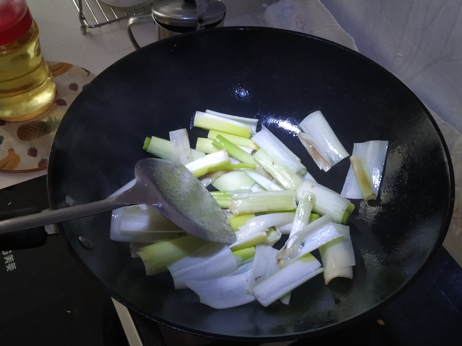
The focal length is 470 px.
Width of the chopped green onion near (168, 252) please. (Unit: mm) 18mm
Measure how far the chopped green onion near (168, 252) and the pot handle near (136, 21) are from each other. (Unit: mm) 243mm
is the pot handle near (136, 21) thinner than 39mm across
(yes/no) Yes
